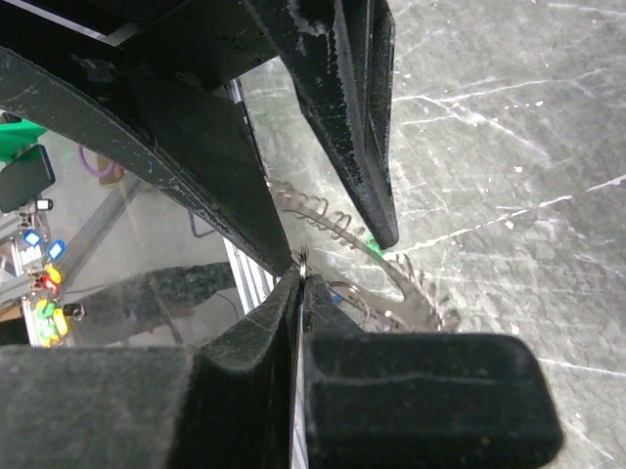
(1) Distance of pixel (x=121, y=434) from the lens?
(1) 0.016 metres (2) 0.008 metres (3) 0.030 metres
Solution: 3
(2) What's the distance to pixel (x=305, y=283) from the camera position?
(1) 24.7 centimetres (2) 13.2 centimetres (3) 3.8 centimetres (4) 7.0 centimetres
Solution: 2
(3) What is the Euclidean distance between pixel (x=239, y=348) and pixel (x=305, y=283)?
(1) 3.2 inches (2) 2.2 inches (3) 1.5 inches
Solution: 2
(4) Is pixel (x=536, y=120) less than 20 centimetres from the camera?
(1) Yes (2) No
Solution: 2
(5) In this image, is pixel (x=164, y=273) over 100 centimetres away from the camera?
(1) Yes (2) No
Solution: 2
